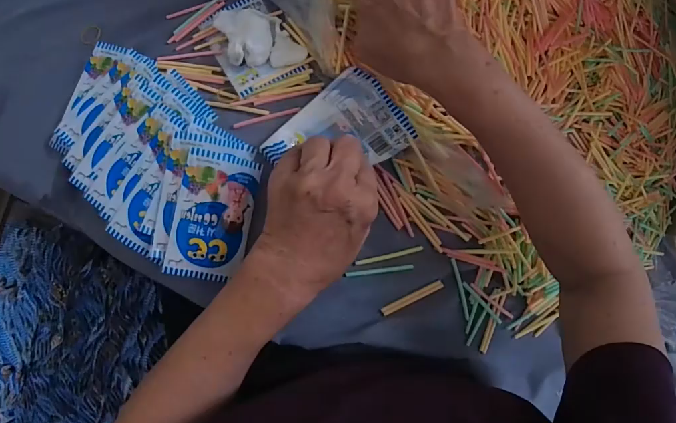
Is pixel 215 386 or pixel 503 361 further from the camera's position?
pixel 503 361

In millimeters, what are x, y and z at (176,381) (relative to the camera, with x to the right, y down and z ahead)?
(-123, 129, 280)

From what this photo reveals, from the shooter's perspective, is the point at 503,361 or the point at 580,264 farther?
the point at 503,361

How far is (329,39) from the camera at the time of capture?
13.53 inches

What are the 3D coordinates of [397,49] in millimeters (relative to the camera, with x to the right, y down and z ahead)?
(47, -124, 297)

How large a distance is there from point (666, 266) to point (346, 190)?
47.0 cm

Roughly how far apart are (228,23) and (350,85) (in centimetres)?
12.8

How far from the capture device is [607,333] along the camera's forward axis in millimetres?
225

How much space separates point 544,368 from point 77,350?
60.7 cm

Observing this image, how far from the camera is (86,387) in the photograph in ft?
1.54

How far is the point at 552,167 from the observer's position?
26.8cm

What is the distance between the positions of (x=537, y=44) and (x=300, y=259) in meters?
0.35

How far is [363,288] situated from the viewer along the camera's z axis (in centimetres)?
35.5

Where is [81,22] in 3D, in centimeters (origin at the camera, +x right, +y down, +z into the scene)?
(-25.4, -20.6, 33.2)

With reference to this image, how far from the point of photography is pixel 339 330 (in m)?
0.34

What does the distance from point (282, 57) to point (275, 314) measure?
0.23 meters

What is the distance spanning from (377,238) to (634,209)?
331 millimetres

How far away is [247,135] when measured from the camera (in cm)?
35.5

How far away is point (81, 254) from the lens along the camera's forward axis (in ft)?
1.60

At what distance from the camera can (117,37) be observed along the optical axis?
0.34 m
